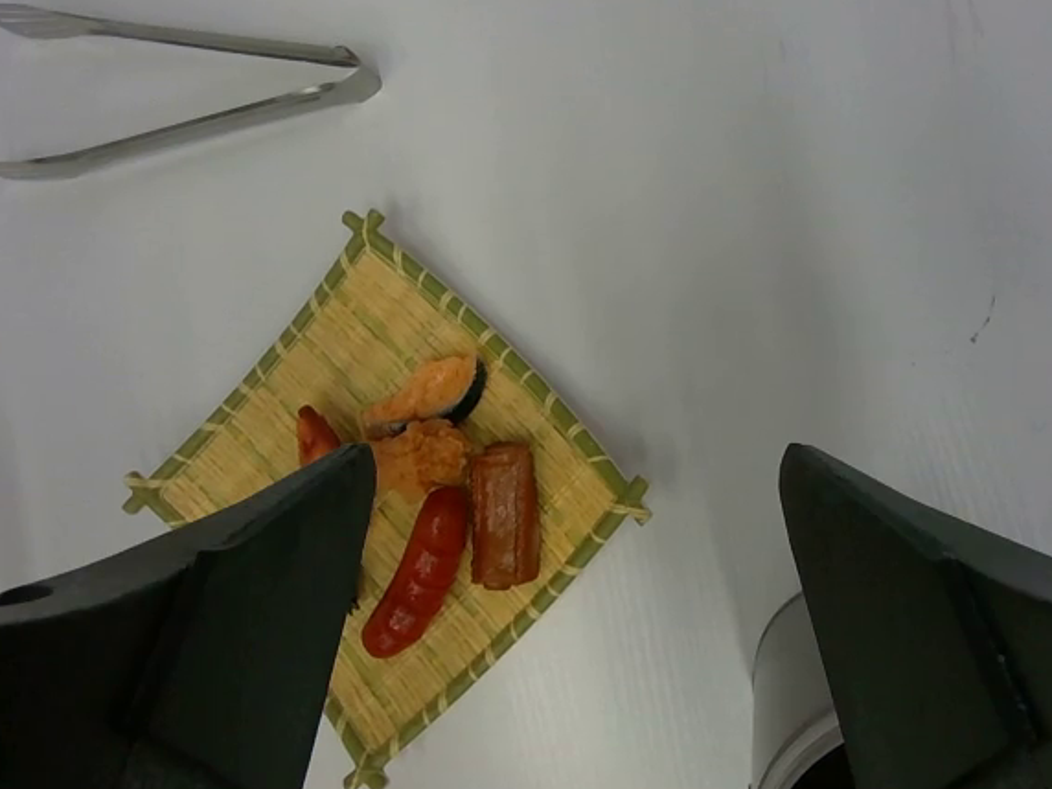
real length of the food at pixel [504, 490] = 2.8 inches
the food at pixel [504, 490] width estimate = 1.2 inches
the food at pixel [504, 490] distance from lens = 14.0 inches
